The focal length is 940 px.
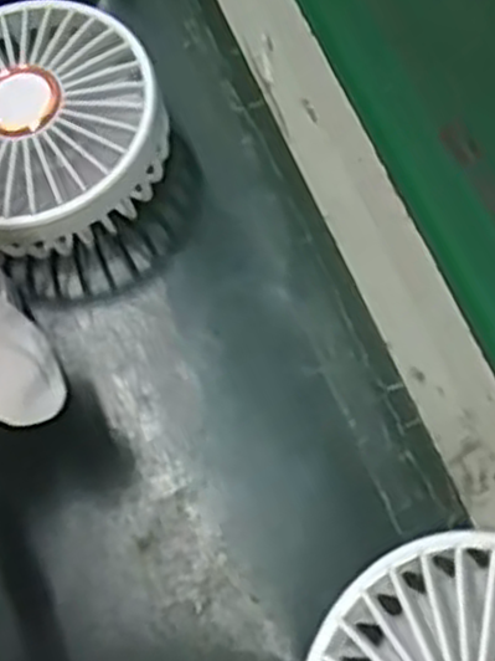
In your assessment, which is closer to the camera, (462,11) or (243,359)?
(243,359)

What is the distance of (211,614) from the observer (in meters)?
0.310

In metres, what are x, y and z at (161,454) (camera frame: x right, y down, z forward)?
(-0.028, 0.040, 0.324)

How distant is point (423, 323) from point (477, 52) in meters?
0.134

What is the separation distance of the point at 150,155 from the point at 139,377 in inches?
3.06

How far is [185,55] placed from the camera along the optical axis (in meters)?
0.368

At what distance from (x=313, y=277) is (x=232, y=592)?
10.8cm

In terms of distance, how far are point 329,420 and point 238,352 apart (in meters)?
0.039

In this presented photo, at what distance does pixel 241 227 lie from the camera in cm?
34.5

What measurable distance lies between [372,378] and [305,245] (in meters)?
0.054

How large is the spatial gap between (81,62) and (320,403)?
5.65 inches

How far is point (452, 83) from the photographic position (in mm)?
389

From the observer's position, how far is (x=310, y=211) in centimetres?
34.5

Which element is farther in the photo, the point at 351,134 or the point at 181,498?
the point at 351,134

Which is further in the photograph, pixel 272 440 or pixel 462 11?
pixel 462 11

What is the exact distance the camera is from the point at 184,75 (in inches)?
14.48

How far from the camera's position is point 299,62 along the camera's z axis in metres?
0.372

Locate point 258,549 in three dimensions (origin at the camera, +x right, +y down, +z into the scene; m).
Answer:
(0.004, 0.069, 0.312)

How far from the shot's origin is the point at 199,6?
371 mm

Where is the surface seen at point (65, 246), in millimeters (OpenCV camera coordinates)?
(-64, -30, 334)

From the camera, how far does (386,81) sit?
387mm
